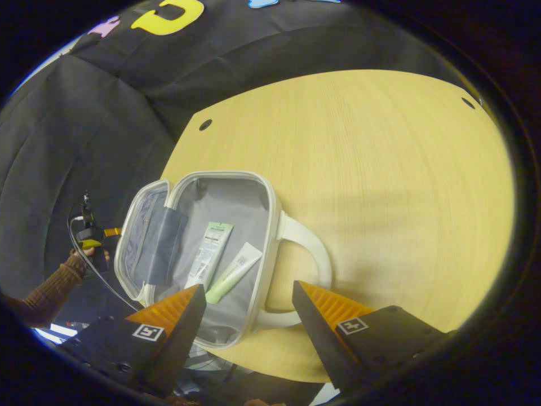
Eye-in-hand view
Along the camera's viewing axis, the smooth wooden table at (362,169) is 24.1 centimetres out.
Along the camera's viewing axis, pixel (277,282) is 23.1 centimetres out.
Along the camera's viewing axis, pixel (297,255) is 23.7 centimetres out.
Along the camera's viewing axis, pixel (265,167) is 31.9 centimetres out.
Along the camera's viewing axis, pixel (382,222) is 20.2 centimetres out.
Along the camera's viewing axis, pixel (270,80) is 57.3 centimetres out.
